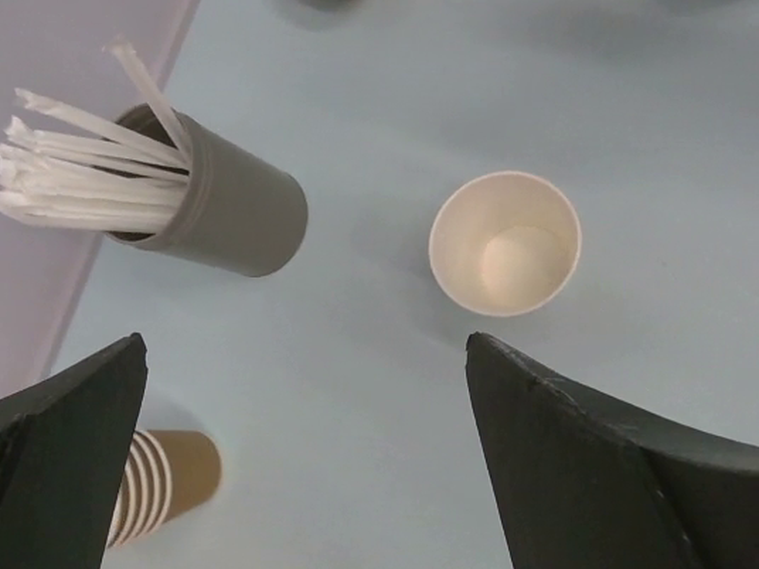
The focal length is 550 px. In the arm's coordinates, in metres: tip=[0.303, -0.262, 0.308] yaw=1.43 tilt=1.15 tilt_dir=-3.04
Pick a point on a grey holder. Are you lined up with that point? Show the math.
Grey holder: pixel (228, 207)
Where the gripper would land if lowered vertically: (502, 377)
Gap right in the image ≈ -0.166 m
Gap up in the image ≈ 0.124 m
Image right, in the arm's axes = (cos(yaw), sin(yaw)) = (cos(1.43), sin(1.43)) = (0.140, 0.990)
Image up, in the arm's axes = (-sin(yaw), cos(yaw)) = (-0.990, 0.140)
Move = gap right × image right + gap up × image up = -0.166 × (0.140, 0.990) + 0.124 × (-0.990, 0.140) = (-0.146, -0.147) m
Target = tip + move = (0.303, -0.262) + (-0.146, -0.147) = (0.157, -0.409) m
Length of the move = √((-0.146)² + (-0.147)²) = 0.207 m
Lined up (within 0.02 m)? 0.207 ≥ 0.02, so no
